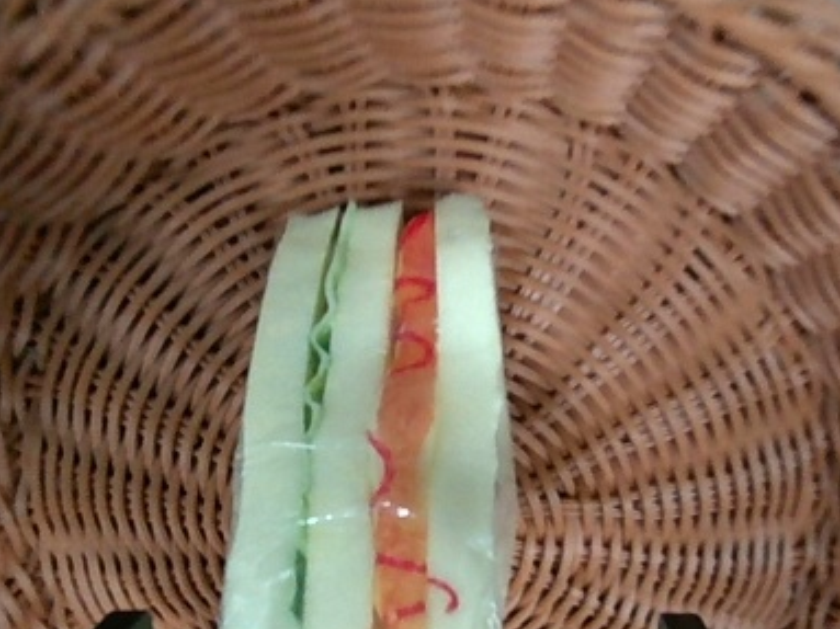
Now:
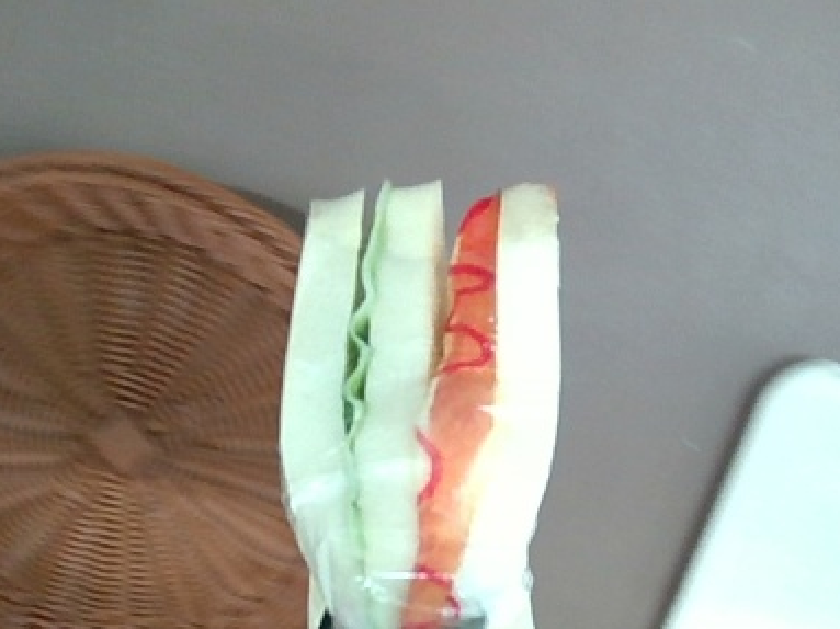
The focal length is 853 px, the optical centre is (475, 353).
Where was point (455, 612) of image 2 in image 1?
moved
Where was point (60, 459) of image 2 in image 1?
hidden
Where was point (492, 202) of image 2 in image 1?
moved
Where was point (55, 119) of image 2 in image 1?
out of view
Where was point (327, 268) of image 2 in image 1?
moved
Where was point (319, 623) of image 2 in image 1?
on the gripper
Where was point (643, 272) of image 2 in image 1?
out of view
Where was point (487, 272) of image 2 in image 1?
moved
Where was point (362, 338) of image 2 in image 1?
moved
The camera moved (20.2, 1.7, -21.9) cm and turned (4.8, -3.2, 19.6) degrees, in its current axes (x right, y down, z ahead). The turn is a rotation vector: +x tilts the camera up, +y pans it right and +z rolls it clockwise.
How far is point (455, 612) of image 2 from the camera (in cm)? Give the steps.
In image 1: it moved, so can't triangulate
Depth ≈ 12.6 cm
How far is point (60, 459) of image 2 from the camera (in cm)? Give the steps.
In image 1: hidden, so can't triangulate
Depth ≈ 44.9 cm
